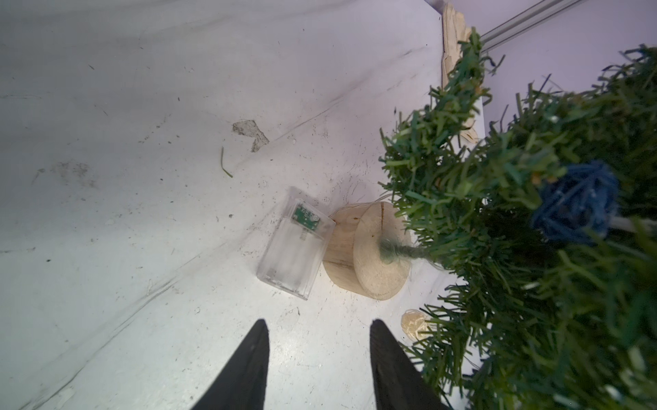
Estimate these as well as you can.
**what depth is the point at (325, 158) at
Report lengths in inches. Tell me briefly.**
Relative to the camera, the point at (325, 158) sits at a depth of 10.4 inches.

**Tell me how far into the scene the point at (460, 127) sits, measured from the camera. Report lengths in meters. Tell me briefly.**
The point at (460, 127) lies at roughly 0.087 meters from the camera.

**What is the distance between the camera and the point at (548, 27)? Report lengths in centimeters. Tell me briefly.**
The camera sees the point at (548, 27) at a depth of 52.8 centimeters.

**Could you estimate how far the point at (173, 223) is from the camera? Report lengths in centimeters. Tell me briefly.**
From the lens, the point at (173, 223) is about 17.3 centimeters away.

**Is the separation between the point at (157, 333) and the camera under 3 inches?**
No.

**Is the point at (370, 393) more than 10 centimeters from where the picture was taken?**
Yes.

